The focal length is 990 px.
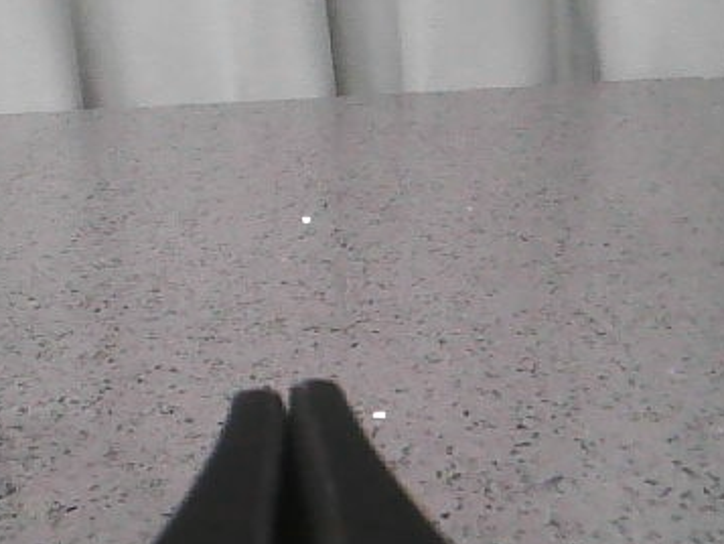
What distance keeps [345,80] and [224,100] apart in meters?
0.081

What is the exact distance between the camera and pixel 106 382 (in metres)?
0.328

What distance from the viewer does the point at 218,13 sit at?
23.98 inches

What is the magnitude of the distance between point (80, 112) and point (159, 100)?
52 mm

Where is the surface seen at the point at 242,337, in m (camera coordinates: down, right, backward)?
(0.023, -0.042, -0.351)

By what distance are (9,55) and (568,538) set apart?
50.1cm

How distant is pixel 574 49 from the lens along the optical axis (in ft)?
2.076

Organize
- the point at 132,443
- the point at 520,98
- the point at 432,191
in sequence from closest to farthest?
1. the point at 132,443
2. the point at 432,191
3. the point at 520,98

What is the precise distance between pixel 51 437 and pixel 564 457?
150 millimetres

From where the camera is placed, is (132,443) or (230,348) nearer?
(132,443)

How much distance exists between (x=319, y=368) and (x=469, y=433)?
0.195 ft

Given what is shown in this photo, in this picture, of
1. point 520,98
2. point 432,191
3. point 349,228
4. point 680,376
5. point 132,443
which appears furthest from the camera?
point 520,98

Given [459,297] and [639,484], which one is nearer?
[639,484]

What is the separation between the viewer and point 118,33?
2.082ft

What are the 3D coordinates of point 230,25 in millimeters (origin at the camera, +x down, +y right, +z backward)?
(-155, -83, -610)

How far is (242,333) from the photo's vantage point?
35.3 centimetres

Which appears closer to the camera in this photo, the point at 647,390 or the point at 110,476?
the point at 110,476

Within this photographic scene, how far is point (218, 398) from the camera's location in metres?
0.316

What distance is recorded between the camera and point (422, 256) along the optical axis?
15.97 inches

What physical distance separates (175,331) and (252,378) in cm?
4.6

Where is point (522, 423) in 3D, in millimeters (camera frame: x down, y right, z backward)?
(43, 46, -298)

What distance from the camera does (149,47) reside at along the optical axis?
636 mm

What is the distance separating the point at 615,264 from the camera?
1.278 ft
